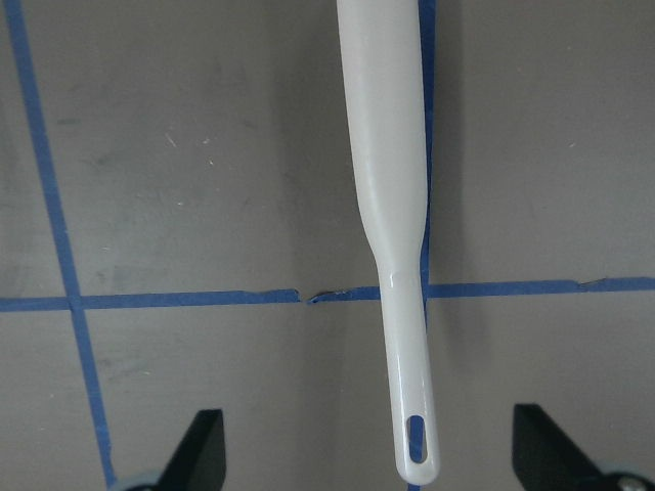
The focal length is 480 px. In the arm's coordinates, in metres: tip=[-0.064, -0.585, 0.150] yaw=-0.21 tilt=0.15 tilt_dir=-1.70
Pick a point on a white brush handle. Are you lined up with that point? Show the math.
White brush handle: at (379, 30)
Spot straight below the gripper: (345, 270)
Error right in the picture ≈ 0.016 m
Error up in the picture ≈ 0.139 m
Picture right, in the arm's axes = (cos(yaw), sin(yaw)) = (cos(-0.21), sin(-0.21)) = (0.978, -0.208)
Picture up, in the arm's axes = (-sin(yaw), cos(yaw)) = (0.208, 0.978)
Move = error right · picture right + error up · picture up = 0.016 · (0.978, -0.208) + 0.139 · (0.208, 0.978) = (0.045, 0.133) m
Target = tip + move = (-0.064, -0.585) + (0.045, 0.133) = (-0.019, -0.452) m
Distance to move = √(0.045² + 0.133²) = 0.140 m
Lined up (within 0.02 m)? 0.140 ≥ 0.02, so no
